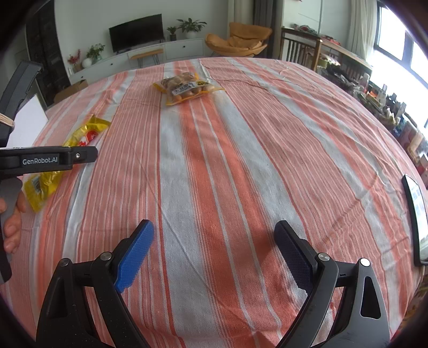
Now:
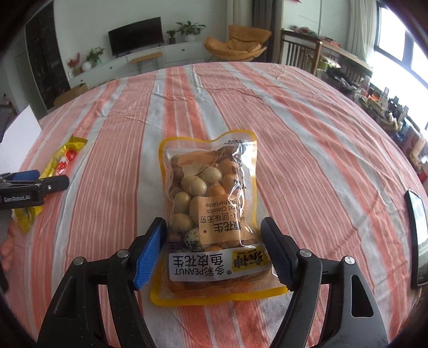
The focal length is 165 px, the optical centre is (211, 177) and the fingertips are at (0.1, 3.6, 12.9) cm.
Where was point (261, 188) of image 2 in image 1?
[274, 161]
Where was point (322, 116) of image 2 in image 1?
[323, 107]
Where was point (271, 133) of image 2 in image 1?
[278, 118]
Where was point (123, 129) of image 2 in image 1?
[138, 113]
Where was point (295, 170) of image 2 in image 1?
[302, 148]
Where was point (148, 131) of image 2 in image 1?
[165, 114]
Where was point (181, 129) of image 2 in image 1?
[197, 113]
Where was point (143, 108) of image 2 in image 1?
[156, 95]
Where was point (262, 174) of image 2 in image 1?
[273, 149]
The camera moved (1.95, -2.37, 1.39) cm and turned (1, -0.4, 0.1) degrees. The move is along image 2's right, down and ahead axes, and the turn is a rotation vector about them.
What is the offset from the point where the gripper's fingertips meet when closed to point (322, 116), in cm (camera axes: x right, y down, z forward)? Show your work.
Same point in image 1: (323, 107)
Lens distortion: too large to triangulate
Depth by eye ~ 22.9 cm
Right of the camera ~ 19.5 cm
Down from the camera ~ -10.6 cm
From the fingertips = (right, down, depth) - fingertips = (19.5, -10.6, 22.9) - (0.1, 3.6, 12.9) = (19.4, -14.2, 10.0) cm
If I closed now, would that point be between the fingertips? no
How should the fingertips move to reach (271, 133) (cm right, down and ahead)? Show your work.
Same point in image 1: (278, 118)
Lens distortion: too large to triangulate
Depth by eye ~ 19.4 cm
Right of the camera ~ 7.6 cm
Down from the camera ~ -5.5 cm
From the fingertips = (right, down, depth) - fingertips = (7.6, -5.5, 19.4) - (0.1, 3.6, 12.9) = (7.5, -9.1, 6.5) cm
If I closed now, would that point be between the fingertips? no
